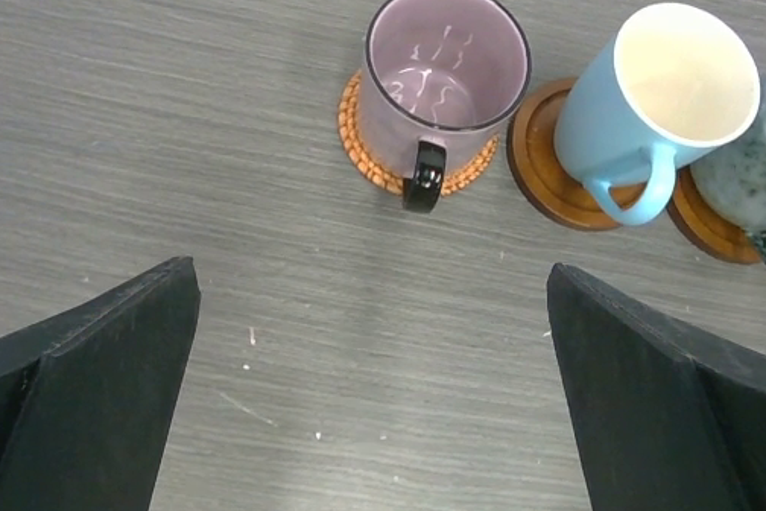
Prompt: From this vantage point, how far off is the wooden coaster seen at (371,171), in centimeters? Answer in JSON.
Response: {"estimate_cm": 37.9}

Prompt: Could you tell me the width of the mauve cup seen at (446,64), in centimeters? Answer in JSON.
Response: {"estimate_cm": 11.2}

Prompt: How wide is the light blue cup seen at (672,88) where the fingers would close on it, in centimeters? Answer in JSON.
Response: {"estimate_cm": 7.3}

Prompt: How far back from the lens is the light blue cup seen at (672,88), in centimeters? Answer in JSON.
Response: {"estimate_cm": 34.8}

